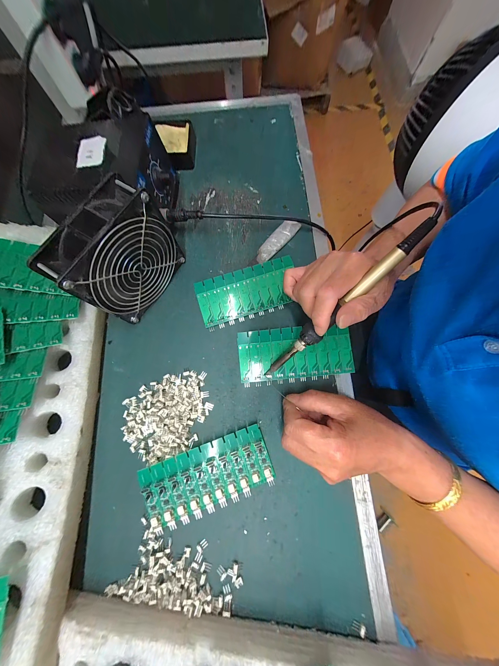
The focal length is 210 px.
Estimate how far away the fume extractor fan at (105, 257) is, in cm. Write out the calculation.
Edges: (146, 191), (59, 288)
Physical size ≈ 15.1 cm
Apparent size = √((146 - 59)² + (288 - 191)²) = 130 px
Depth = focal length · physical size / apparent size = 210 · 15.1 / 130 = 24.4 cm
